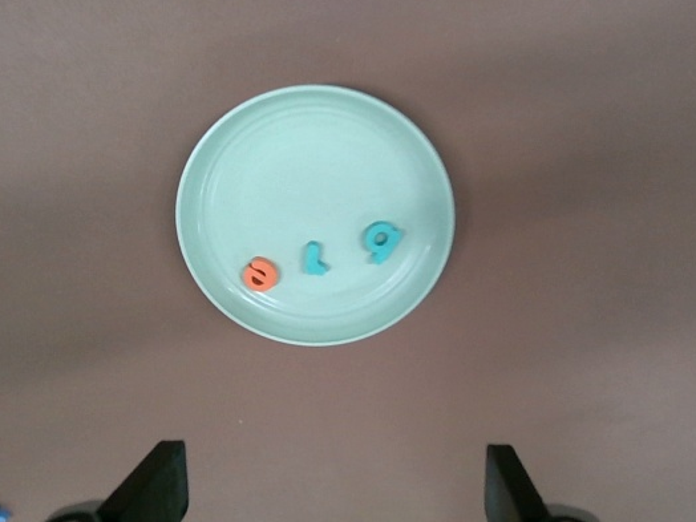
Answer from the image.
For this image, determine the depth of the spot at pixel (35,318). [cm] 42.4
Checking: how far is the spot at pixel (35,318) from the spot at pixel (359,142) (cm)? 29.6
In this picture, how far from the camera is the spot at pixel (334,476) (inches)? 20.0
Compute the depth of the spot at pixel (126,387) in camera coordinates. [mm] 455
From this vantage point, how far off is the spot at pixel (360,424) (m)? 0.481
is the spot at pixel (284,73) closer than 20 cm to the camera no
